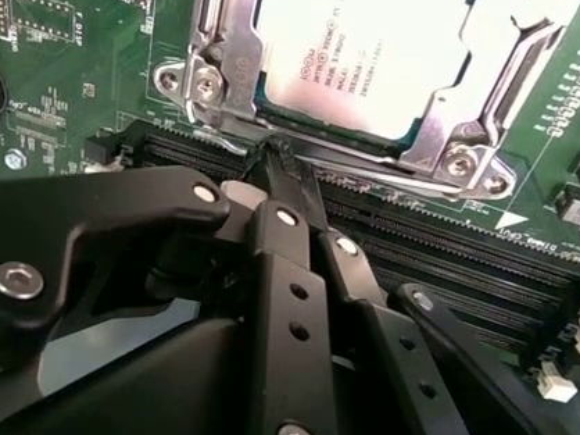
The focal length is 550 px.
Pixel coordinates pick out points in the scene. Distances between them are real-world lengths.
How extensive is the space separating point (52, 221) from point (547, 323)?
147 mm

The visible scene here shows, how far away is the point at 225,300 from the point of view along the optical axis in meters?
0.11

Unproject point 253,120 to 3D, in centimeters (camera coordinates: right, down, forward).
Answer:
(-1.0, -2.7, 15.1)

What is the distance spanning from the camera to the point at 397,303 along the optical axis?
124mm

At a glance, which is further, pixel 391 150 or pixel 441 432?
pixel 391 150

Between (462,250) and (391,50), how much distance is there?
66mm

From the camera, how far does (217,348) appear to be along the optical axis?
84 mm

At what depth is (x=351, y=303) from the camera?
10.9 centimetres

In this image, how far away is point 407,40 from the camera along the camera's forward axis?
0.424ft

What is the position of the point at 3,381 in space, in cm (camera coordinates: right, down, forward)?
(-3.7, 2.1, 6.7)

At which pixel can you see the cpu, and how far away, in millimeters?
(368, 29), 129 millimeters

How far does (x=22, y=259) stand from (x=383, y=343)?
60 millimetres

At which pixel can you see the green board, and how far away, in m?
[65, 9], 0.149 m

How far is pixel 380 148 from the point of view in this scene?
0.493 feet

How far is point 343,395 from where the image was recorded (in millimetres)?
92

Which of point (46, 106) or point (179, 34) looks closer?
point (179, 34)

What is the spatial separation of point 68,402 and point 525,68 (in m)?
0.12

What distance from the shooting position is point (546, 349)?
16.6 centimetres

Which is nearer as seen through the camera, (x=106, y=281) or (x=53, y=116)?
(x=106, y=281)
